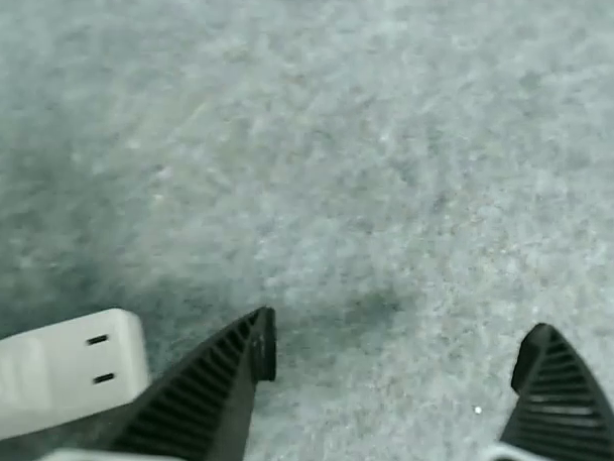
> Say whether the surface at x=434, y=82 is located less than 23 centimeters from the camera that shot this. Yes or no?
yes
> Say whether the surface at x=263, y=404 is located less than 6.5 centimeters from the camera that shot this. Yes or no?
no
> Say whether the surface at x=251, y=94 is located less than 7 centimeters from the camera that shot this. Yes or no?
no
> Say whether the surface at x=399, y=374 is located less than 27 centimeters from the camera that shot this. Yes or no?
yes
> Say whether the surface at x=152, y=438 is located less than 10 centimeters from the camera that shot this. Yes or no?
yes
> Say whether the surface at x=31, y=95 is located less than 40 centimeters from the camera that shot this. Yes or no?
yes
